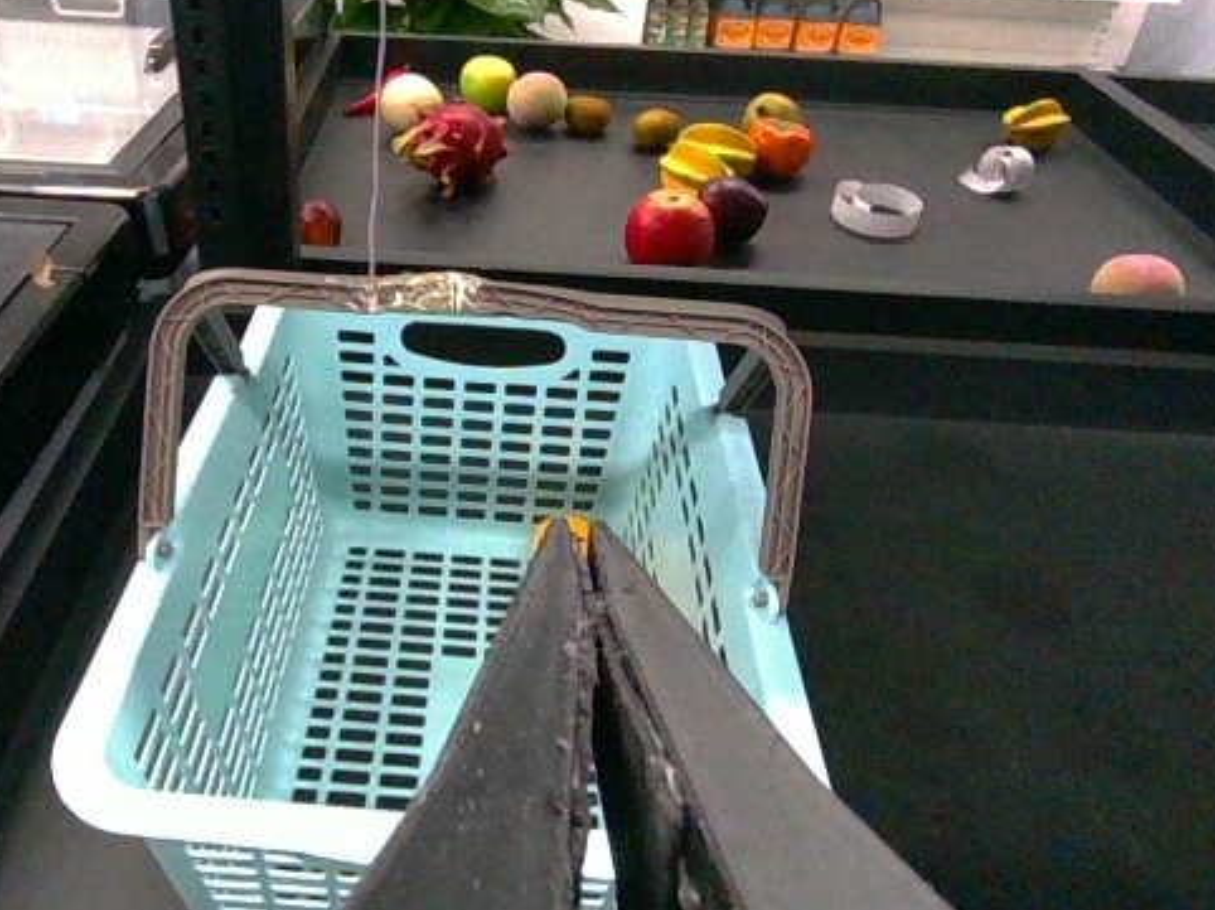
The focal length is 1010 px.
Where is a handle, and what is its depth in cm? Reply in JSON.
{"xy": [218, 293], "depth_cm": 44.5}
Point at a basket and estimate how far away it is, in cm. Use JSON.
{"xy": [346, 510], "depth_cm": 74.7}
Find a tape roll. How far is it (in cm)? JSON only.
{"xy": [883, 213], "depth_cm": 124.9}
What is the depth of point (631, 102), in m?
1.580
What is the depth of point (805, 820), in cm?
6.4
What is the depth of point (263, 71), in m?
0.821
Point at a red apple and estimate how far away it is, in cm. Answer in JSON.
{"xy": [671, 220], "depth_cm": 110.1}
